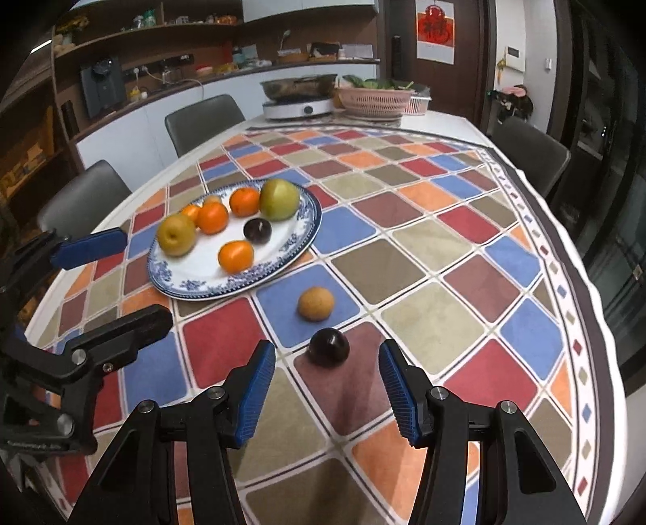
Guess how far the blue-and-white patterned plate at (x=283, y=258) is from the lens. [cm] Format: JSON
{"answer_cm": 22.4}

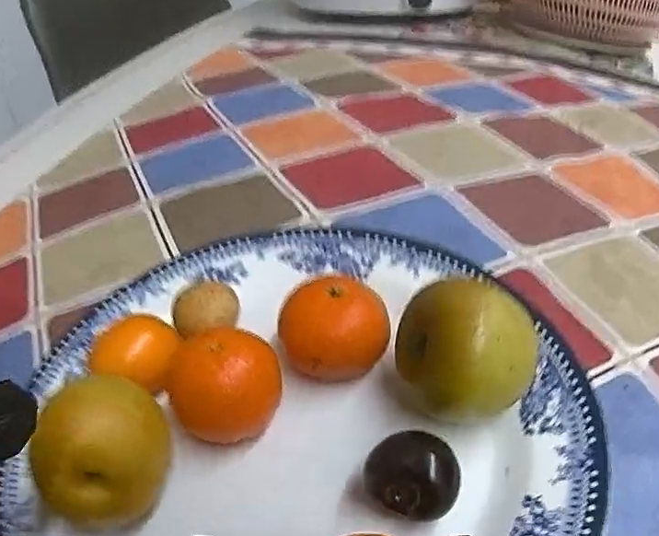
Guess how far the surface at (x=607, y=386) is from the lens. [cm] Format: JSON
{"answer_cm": 20.3}

